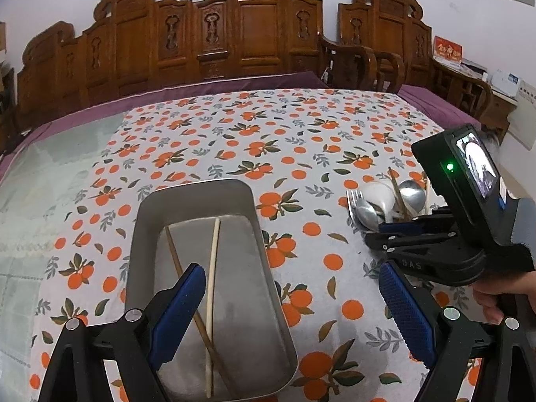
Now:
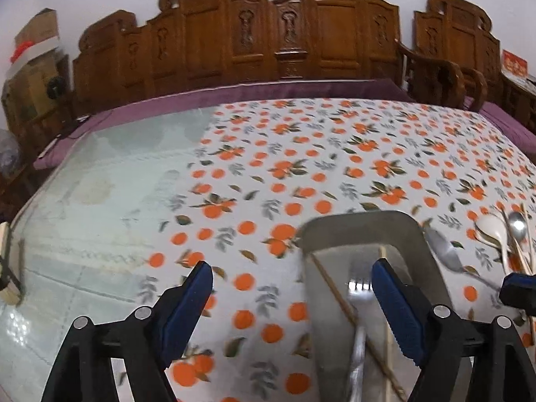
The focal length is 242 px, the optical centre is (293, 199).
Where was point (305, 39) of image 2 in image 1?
[226, 39]
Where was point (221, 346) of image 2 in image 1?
[93, 307]
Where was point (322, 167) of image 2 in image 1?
[198, 154]
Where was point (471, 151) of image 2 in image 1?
[369, 126]
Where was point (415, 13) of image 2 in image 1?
[339, 5]
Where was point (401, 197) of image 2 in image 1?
[266, 172]
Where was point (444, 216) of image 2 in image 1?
[313, 186]
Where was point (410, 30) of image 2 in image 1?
[335, 23]
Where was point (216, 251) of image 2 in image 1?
[99, 231]
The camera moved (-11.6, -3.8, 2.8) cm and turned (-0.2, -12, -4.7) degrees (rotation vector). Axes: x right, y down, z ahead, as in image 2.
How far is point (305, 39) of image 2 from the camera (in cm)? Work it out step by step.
Same point in image 1: (226, 39)
Lens distortion: too large to triangulate
Depth by eye ≈ 103.3 cm
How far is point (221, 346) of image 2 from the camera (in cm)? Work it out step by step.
Same point in image 1: (93, 307)
Lens distortion: too large to triangulate
Depth by eye ≈ 18.8 cm
